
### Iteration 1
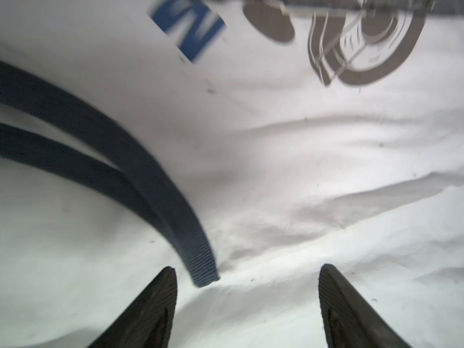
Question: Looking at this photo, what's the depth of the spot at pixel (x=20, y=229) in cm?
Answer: 12 cm


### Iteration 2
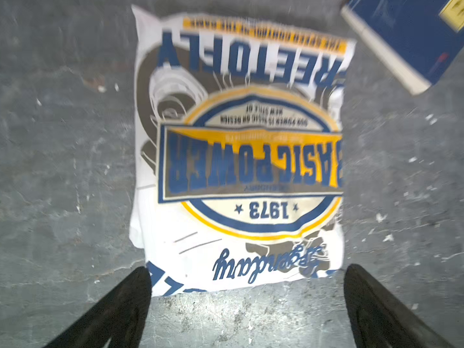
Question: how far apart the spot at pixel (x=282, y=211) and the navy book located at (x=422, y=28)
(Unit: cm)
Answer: 25 cm

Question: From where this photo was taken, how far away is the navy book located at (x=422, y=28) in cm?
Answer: 22 cm

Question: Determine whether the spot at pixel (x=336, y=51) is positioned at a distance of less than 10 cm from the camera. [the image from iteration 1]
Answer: no


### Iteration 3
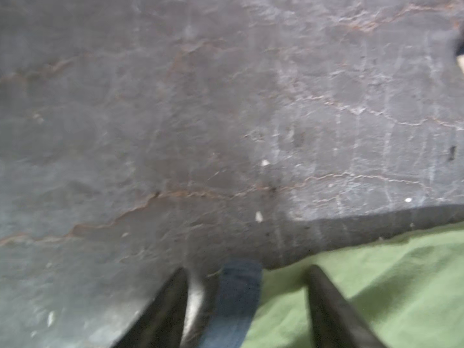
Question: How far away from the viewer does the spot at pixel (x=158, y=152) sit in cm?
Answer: 9 cm

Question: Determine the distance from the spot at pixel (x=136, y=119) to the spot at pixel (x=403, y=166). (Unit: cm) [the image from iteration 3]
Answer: 14 cm

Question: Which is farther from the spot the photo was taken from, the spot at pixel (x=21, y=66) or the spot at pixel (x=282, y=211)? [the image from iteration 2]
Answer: the spot at pixel (x=21, y=66)


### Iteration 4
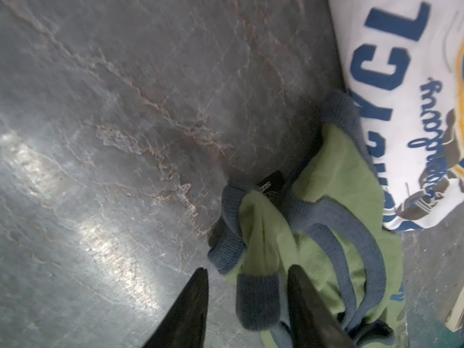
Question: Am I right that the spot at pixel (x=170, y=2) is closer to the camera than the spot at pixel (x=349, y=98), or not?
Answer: yes

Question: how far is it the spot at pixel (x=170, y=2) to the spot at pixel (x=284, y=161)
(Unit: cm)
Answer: 10 cm

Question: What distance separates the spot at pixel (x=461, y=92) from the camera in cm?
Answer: 11 cm


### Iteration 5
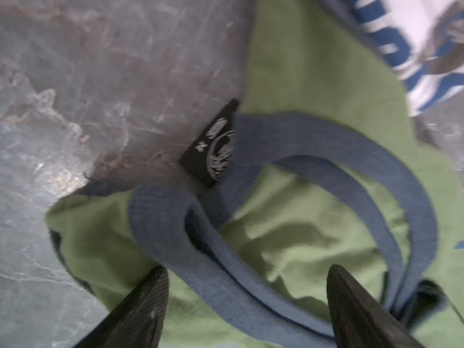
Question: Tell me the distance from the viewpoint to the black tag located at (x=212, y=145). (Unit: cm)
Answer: 11 cm

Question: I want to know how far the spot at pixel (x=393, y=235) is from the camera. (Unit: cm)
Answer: 13 cm

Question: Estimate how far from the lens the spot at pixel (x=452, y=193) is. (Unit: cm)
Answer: 14 cm

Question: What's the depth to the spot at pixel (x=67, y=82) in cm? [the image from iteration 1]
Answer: 11 cm

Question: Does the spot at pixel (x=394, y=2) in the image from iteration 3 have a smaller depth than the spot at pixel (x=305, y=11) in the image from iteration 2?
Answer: yes

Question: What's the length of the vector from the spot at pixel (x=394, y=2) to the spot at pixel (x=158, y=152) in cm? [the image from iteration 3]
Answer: 14 cm

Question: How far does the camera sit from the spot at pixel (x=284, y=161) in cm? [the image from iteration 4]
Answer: 14 cm

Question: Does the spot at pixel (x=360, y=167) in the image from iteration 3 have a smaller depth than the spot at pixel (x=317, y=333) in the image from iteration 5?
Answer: yes

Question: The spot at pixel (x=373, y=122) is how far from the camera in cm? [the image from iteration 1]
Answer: 16 cm

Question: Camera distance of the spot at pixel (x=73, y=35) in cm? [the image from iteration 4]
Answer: 9 cm

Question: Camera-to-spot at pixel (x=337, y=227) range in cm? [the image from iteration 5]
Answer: 12 cm

